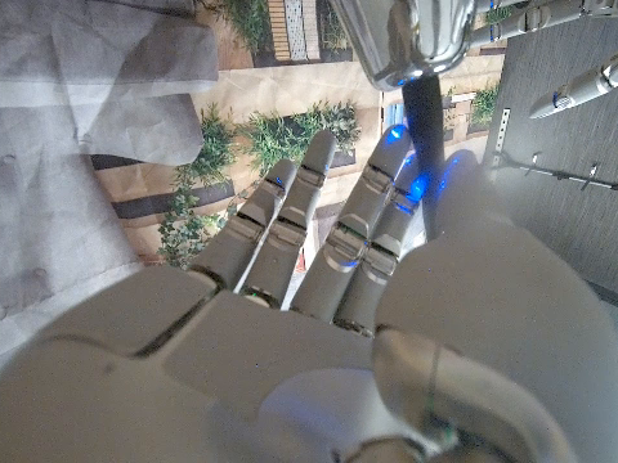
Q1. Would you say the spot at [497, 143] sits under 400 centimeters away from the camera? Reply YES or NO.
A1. YES

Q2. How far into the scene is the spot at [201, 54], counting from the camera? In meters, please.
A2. Approximately 0.44 meters

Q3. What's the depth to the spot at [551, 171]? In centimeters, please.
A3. Approximately 153 centimeters

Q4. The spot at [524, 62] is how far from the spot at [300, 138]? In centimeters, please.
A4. Approximately 163 centimeters

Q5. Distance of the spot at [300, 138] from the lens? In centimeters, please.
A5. Approximately 56 centimeters

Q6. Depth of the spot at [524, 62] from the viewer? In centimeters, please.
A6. Approximately 149 centimeters

